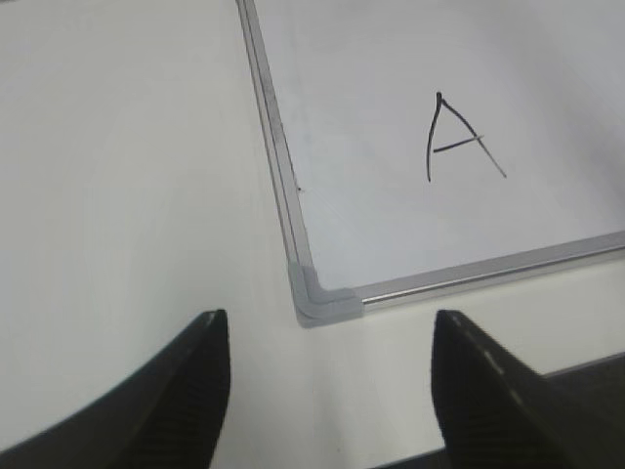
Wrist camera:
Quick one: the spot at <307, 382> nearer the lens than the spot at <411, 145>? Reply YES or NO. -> YES
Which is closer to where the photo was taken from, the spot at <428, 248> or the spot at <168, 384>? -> the spot at <168, 384>
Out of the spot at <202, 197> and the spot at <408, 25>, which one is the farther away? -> the spot at <408, 25>
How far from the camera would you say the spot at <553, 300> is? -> ~33.9cm
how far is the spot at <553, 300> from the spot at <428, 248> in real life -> ~9.1cm
